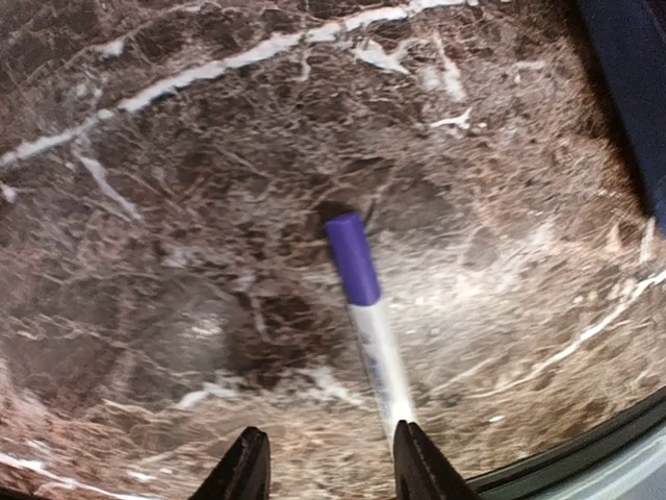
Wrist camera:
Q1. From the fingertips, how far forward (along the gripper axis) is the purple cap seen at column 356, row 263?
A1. 43 mm.

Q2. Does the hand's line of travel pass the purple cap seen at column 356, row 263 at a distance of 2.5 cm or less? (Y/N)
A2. N.

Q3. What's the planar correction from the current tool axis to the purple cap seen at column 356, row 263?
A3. Right by 8 mm, up by 36 mm.

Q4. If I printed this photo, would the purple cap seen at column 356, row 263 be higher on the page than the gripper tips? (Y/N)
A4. Y.

